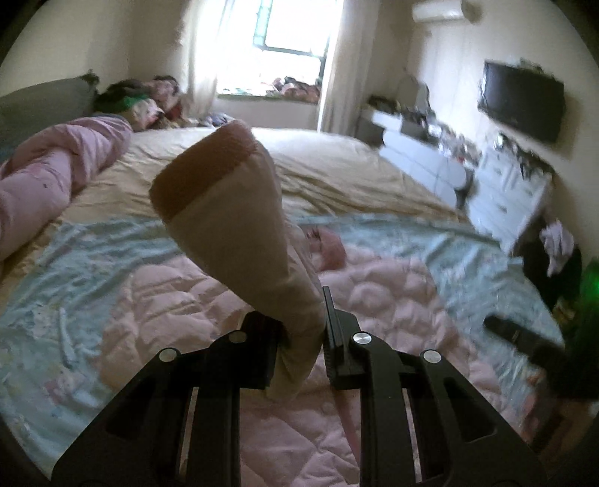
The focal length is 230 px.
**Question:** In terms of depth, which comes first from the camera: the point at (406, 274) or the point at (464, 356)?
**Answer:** The point at (464, 356).

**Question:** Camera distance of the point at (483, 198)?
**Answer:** 119.3 cm.

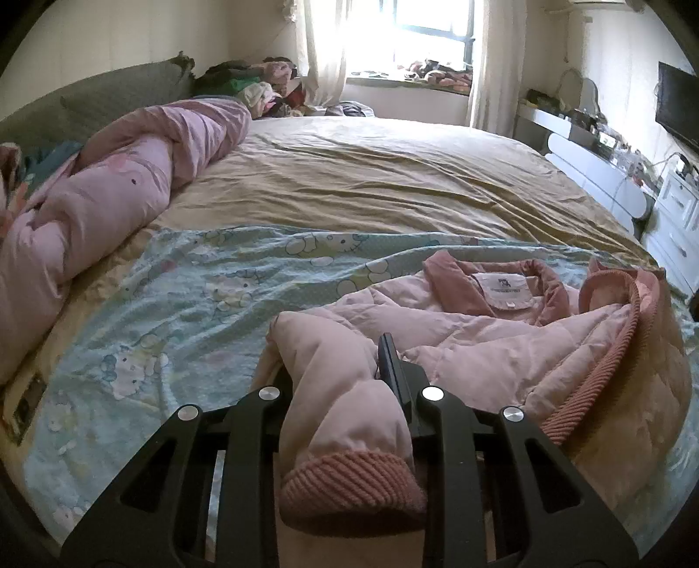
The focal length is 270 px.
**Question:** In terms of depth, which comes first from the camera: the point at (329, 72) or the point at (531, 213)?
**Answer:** The point at (531, 213).

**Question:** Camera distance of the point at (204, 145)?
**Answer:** 67.8 cm.

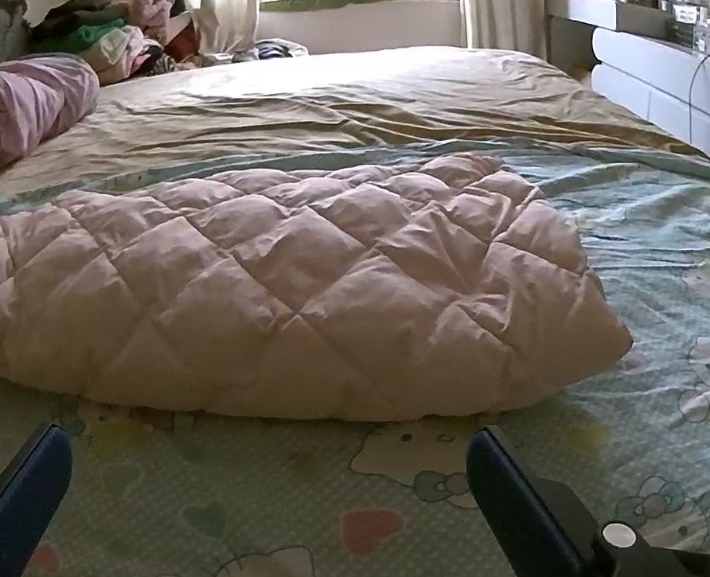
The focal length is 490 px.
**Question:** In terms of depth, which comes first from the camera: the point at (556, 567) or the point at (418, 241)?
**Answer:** The point at (556, 567).

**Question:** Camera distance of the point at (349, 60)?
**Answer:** 158.1 cm.

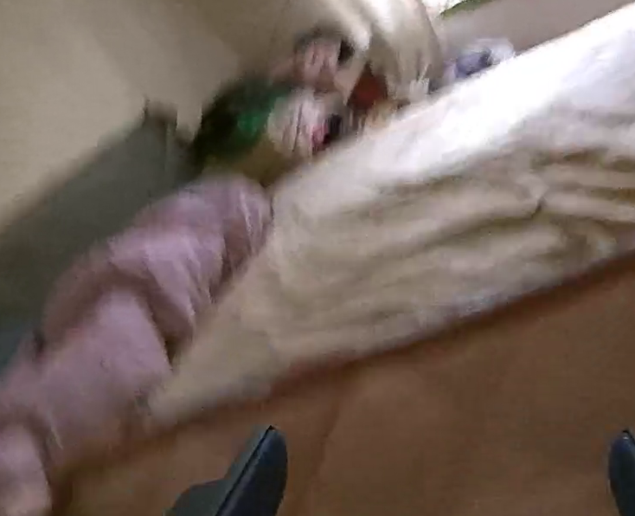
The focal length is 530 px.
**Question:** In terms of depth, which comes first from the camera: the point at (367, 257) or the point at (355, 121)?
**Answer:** The point at (367, 257).

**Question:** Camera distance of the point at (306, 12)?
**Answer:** 274.0 cm.

